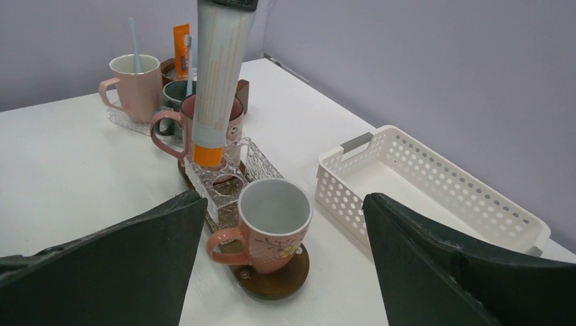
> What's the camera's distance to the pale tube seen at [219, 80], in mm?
242 mm
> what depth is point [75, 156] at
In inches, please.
20.1 in
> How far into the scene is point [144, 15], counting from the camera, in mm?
675 mm
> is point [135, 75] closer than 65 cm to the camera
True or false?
True
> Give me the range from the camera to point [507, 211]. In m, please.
0.464 m
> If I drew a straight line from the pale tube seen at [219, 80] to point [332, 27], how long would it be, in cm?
59.1 cm
